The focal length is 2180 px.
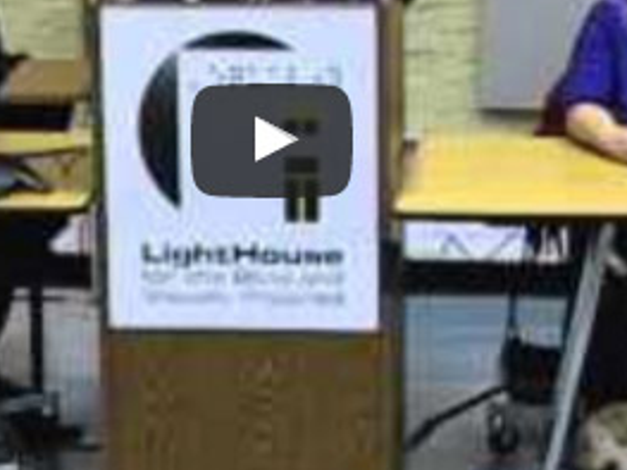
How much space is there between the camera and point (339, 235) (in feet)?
12.8

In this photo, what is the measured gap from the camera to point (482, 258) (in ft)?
18.6

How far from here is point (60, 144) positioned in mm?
4347

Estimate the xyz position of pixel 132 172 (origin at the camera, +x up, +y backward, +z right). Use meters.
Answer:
(0.11, -3.91, -0.33)

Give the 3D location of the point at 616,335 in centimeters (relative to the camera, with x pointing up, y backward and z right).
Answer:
(-20, -440, 61)

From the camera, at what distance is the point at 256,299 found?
3948 millimetres

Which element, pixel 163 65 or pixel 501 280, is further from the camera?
pixel 501 280

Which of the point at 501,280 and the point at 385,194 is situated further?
the point at 501,280

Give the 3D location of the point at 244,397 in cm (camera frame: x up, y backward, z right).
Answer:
(-30, -402, -13)

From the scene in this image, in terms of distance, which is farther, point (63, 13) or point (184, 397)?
point (63, 13)

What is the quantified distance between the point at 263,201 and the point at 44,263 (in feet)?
2.98

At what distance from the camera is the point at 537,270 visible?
17.4 feet

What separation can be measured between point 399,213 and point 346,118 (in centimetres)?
20

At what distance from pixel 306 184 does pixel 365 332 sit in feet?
0.97

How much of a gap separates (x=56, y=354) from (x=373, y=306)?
58.4 inches

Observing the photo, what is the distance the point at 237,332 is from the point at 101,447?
49cm

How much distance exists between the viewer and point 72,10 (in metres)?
5.47

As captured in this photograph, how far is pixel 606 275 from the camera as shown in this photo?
13.5ft

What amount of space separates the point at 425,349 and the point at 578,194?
137 centimetres

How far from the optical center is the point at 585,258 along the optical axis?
3.99 metres

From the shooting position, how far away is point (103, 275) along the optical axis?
399cm
